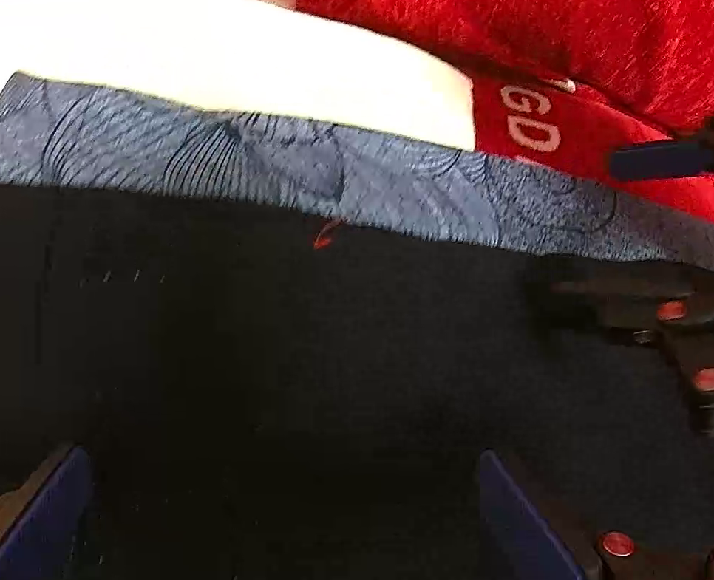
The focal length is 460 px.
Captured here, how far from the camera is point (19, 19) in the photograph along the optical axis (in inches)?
7.81

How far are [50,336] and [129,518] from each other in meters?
0.061

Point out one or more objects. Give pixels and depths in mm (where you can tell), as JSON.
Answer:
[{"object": "blue-grey patterned band", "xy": [247, 155]}, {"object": "blanket", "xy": [204, 338], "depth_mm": 131}]

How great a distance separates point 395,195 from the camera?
0.174 m

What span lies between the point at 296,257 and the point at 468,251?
66mm

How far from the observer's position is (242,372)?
13.0 centimetres

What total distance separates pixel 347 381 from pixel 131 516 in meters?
0.076

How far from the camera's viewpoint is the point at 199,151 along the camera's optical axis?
158mm

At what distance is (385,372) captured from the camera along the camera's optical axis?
142 millimetres

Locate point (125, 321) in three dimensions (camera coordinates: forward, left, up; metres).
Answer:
(0.127, 0.070, -0.009)

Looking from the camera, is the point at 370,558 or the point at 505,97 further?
the point at 505,97

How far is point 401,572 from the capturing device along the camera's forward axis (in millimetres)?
119

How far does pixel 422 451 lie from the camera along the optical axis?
136 mm

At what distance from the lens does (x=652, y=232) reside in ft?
0.668

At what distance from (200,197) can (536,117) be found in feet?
0.668

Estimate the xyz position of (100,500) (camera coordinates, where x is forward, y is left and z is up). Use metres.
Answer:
(0.105, 0.071, -0.060)

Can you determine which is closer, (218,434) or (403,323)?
(218,434)

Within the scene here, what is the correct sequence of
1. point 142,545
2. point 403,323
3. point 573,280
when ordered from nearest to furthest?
point 142,545 → point 403,323 → point 573,280
